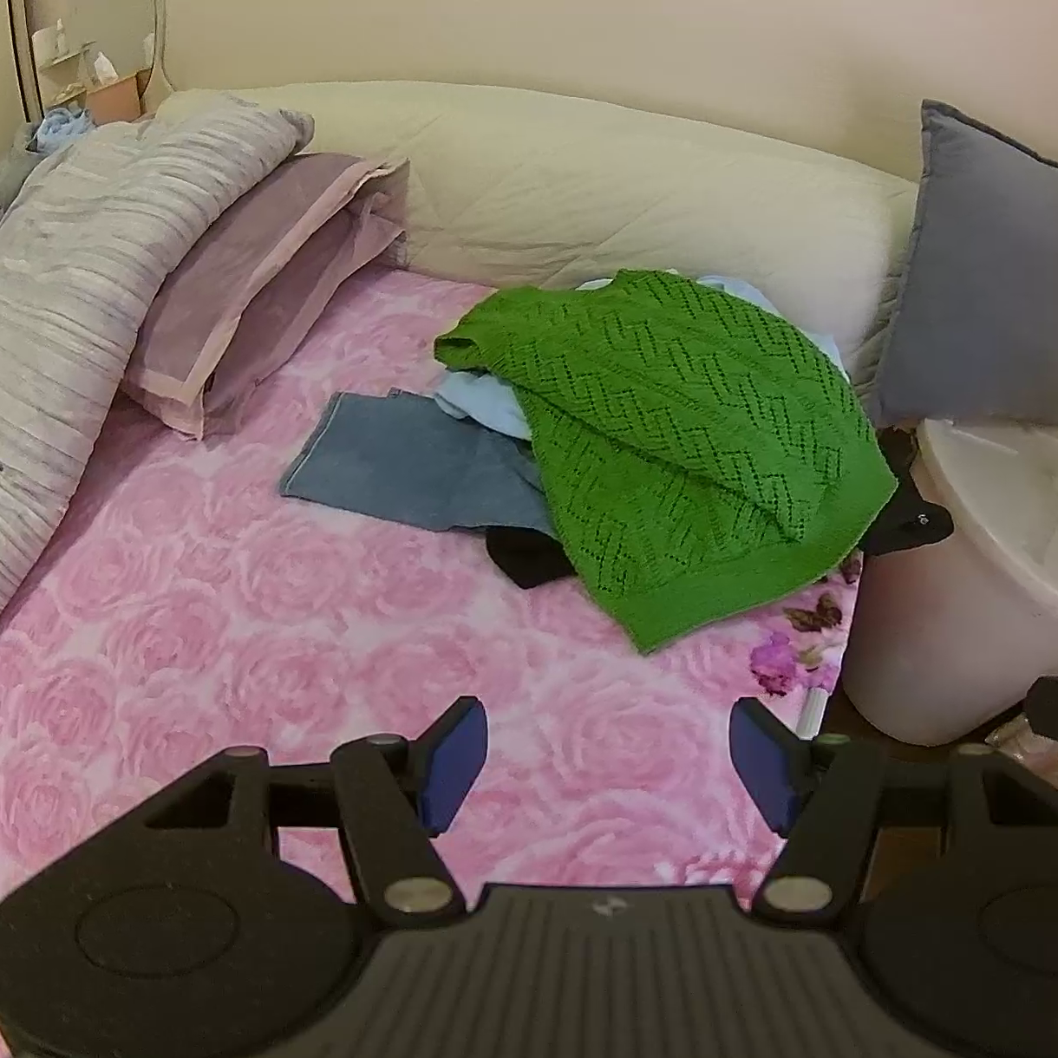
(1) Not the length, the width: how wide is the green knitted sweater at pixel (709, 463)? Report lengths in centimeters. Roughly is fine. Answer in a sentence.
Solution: The physical width of the green knitted sweater at pixel (709, 463) comes out to 29 centimeters.
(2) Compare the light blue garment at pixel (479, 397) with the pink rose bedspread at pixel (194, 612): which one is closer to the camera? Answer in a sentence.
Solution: Measured from the camera, the closer of the light blue garment at pixel (479, 397) and the pink rose bedspread at pixel (194, 612) is the pink rose bedspread.
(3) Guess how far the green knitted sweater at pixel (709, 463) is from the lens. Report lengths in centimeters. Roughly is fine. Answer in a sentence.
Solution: The green knitted sweater at pixel (709, 463) is at a depth of 55 centimeters.
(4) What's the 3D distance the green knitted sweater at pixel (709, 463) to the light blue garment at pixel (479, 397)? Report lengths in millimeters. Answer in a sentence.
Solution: The green knitted sweater at pixel (709, 463) and the light blue garment at pixel (479, 397) sit about 266 millimeters from each other.
